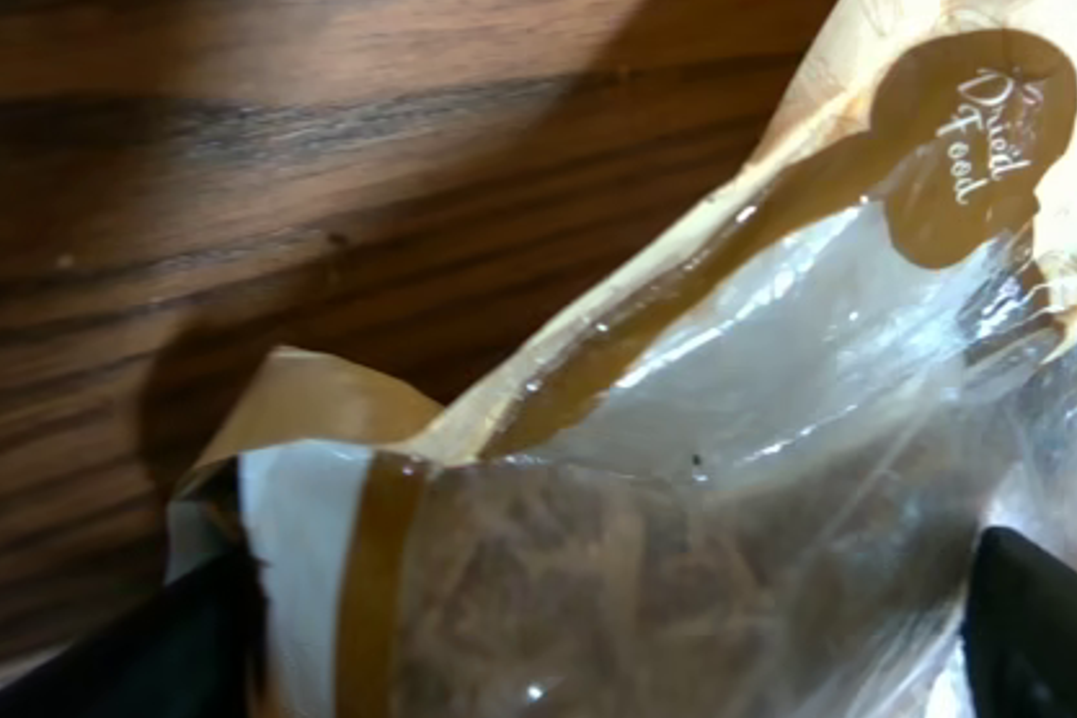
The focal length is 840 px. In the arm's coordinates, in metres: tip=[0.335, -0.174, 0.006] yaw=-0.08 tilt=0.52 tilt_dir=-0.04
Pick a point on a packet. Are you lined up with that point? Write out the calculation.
Packet: pixel (636, 548)
Spot straight below the gripper: (603, 573)
Offset right in the picture ≈ 0.000 m
Offset up in the picture ≈ 0.010 m
Picture right, in the arm's axes = (cos(yaw), sin(yaw)) = (cos(-0.08), sin(-0.08)) = (0.997, -0.080)
Picture up, in the arm's axes = (-sin(yaw), cos(yaw)) = (0.080, 0.997)
Move = offset right × picture right + offset up × picture up = 0.000 × (0.997, -0.080) + 0.010 × (0.080, 0.997) = (0.001, 0.010) m
Goal = tip + move = (0.335, -0.174) + (0.001, 0.010) = (0.336, -0.164) m
Distance to move = √(0.001² + 0.010²) = 0.010 m
Lined up (within 0.02 m)? 0.010 < 0.02, so yes
